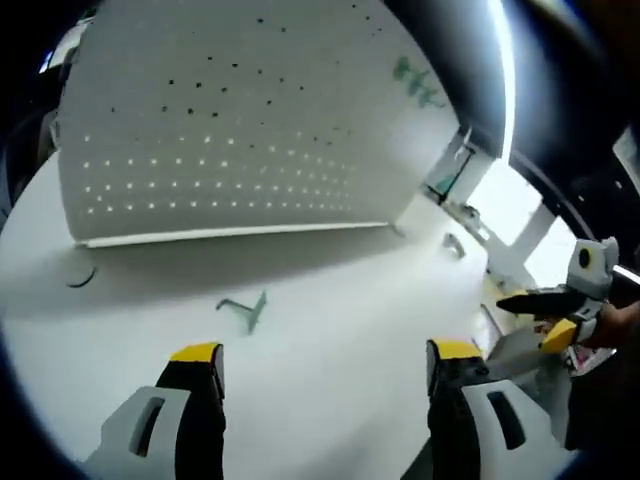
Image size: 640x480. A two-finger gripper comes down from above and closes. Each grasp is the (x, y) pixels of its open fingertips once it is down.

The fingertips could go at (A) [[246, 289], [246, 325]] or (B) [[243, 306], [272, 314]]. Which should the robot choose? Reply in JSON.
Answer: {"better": "B", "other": "slips"}

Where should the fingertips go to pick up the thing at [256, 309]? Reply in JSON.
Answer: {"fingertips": [[248, 291], [274, 319]]}

